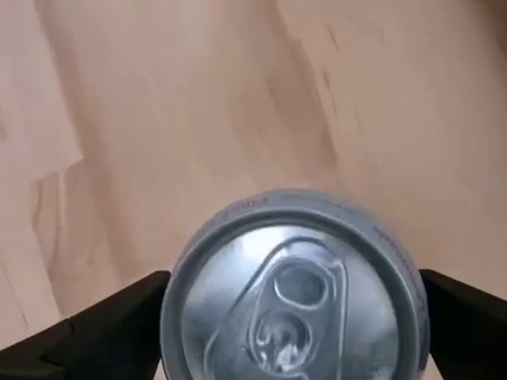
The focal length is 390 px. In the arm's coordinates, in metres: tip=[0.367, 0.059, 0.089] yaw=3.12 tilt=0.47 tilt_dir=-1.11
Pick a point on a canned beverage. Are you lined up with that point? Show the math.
Canned beverage: pixel (293, 324)
Going straight down, the gripper lands at: (298, 283)
Offset right in the image ≈ 0.003 m
Offset up in the image ≈ -0.006 m
Image right, in the arm's axes = (cos(yaw), sin(yaw)) = (cos(3.12), sin(3.12)) = (-1.000, 0.022)
Image up, in the arm's axes = (-sin(yaw), cos(yaw)) = (-0.022, -1.000)
Move = offset right × image right + offset up × image up = 0.003 × (-1.000, 0.022) + (-0.006) × (-0.022, -1.000) = (-0.003, 0.006) m
Goal = tip + move = (0.367, 0.059) + (-0.003, 0.006) = (0.364, 0.065) m
Length of the move = √((-0.003)² + 0.006²) = 0.007 m
Lined up (within 0.02 m)? 0.007 < 0.02, so yes
